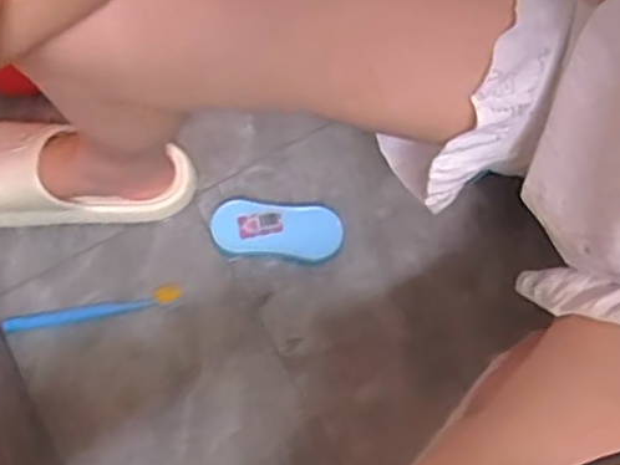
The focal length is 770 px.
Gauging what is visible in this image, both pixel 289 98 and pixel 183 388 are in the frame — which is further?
pixel 183 388

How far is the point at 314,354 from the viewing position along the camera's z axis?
0.761 m

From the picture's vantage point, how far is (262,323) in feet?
2.523

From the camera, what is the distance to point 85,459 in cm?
71.1

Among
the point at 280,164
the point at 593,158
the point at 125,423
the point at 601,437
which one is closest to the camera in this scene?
the point at 601,437

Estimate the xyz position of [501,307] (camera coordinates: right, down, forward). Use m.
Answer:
(0.184, 0.073, 0.752)

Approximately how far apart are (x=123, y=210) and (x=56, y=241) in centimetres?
7.9

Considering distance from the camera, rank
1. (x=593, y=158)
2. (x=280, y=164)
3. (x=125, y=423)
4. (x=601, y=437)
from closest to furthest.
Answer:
(x=601, y=437) < (x=593, y=158) < (x=125, y=423) < (x=280, y=164)

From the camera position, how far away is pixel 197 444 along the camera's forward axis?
728 millimetres

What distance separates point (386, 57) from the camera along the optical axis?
396mm

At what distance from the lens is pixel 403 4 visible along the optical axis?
1.232 ft

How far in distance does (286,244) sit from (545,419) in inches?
15.75

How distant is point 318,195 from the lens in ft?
2.643

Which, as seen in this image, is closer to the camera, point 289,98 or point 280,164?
point 289,98

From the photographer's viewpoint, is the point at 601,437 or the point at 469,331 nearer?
the point at 601,437

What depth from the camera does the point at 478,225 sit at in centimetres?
77.9

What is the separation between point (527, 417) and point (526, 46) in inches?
7.81

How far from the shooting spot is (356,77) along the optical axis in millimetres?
403

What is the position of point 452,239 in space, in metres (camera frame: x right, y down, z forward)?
(0.143, 0.007, 0.781)

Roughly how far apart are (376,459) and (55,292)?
1.167 ft

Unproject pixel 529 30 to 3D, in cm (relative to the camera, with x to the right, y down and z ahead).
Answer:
(11.8, -10.9, 42.2)

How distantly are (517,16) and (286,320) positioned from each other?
0.431 m

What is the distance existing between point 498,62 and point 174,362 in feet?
1.500
